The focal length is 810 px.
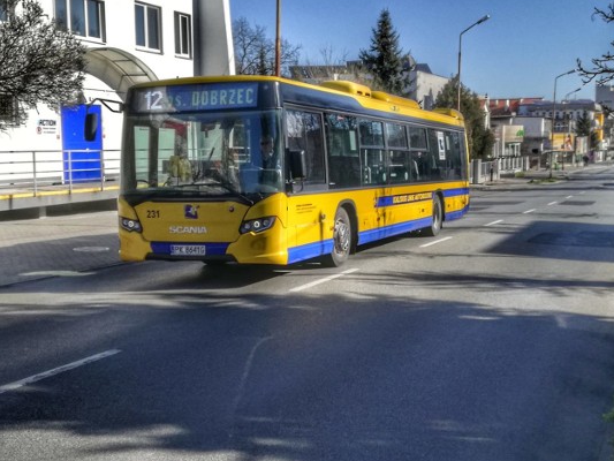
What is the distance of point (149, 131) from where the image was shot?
37.5 ft

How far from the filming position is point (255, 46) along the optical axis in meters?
63.8

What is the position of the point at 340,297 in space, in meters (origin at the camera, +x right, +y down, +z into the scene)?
(0.43, 0.86, 10.33)

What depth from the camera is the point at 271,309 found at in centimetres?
958

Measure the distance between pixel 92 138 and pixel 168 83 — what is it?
1.42 m

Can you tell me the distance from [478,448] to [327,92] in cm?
870

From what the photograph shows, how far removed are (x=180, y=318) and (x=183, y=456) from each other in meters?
4.40

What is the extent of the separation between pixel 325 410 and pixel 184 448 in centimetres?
117

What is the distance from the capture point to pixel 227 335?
814 cm

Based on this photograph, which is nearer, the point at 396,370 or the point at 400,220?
the point at 396,370

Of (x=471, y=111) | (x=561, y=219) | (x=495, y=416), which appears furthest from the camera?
(x=471, y=111)

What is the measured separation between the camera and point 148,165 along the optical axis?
11.4 metres

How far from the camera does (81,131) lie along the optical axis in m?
26.6

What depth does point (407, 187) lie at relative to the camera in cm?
1615

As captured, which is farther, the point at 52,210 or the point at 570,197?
the point at 570,197

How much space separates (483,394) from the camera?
6147 millimetres

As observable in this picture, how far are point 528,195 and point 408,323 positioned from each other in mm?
33983

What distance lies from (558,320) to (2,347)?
5.87 metres

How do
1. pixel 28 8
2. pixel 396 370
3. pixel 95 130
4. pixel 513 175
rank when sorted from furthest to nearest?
1. pixel 513 175
2. pixel 95 130
3. pixel 28 8
4. pixel 396 370

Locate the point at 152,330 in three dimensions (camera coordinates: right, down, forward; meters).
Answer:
(-1.63, 1.05, 8.49)

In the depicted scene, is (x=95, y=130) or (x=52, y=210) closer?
(x=95, y=130)

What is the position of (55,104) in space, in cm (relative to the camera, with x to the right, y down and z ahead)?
(-333, -167, 1074)

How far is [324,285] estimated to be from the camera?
37.4 feet
